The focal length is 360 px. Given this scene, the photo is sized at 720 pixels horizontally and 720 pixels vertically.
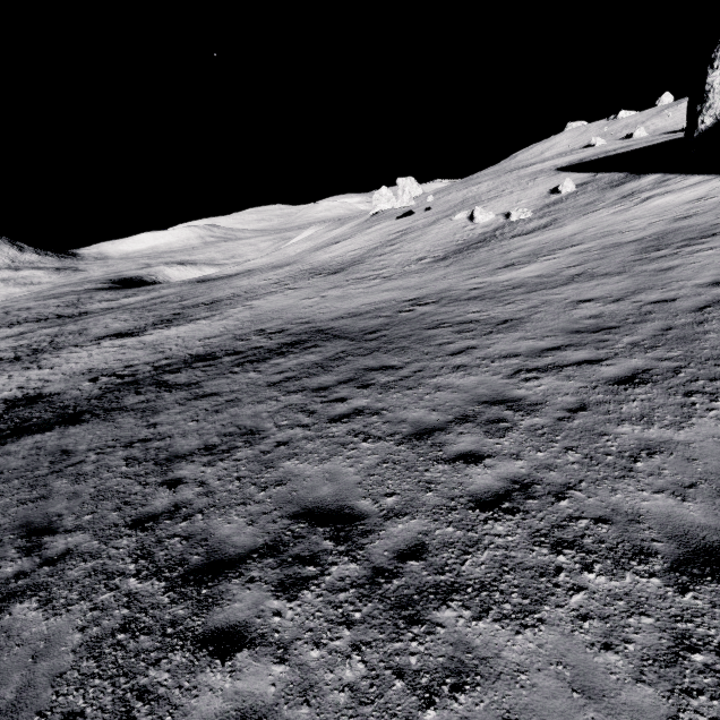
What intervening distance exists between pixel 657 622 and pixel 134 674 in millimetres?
5201

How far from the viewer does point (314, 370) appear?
12.1m

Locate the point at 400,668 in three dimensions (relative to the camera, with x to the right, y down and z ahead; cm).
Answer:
(38, 288, 338)

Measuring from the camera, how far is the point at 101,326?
4075cm

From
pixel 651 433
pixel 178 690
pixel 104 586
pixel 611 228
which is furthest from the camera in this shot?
pixel 611 228

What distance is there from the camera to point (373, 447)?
692 cm

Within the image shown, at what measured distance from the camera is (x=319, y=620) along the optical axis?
3.99m

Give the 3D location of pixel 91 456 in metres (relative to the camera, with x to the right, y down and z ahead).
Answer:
(-7.03, 2.53, 9.47)

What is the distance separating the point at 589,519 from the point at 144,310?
2105 inches

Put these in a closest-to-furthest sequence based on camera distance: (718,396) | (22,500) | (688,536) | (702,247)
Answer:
(688,536) → (718,396) → (22,500) → (702,247)

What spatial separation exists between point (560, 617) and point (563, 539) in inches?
37.5

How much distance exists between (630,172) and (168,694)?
120 ft

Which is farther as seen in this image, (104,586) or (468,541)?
(104,586)

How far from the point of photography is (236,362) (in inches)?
610

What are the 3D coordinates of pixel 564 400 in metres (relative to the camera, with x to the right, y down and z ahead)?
(3.87, 0.76, 6.86)

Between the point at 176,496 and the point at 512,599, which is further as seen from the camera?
the point at 176,496

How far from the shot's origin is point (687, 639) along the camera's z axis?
309 cm

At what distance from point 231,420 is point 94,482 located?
10.4ft

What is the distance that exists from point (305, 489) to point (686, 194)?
24.4 meters

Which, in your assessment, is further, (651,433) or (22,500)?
(22,500)

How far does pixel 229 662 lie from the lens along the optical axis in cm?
376

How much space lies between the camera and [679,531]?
3988mm

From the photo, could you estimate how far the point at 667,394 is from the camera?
6.25 metres
